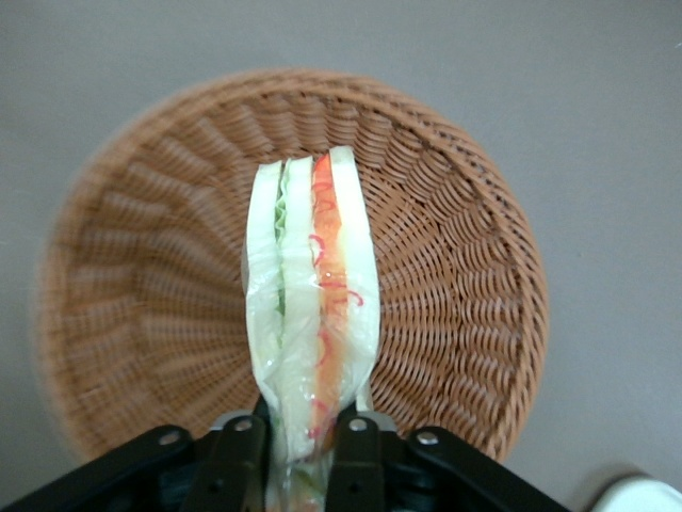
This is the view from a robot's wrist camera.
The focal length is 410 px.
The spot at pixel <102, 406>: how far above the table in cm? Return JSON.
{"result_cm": 4.0}
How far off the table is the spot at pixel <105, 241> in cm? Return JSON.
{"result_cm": 3.8}
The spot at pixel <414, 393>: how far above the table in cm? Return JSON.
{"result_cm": 1.5}
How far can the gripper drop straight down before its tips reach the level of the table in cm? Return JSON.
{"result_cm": 13.1}
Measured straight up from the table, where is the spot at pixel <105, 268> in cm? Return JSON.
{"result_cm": 3.2}
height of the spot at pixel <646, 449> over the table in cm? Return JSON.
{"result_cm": 0.0}
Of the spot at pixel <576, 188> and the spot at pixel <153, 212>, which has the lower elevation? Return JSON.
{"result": "spot at pixel <576, 188>"}
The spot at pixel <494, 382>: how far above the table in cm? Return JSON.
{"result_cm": 4.5}
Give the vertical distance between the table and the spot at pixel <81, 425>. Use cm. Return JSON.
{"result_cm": 5.1}
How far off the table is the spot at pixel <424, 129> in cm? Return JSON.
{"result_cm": 5.9}
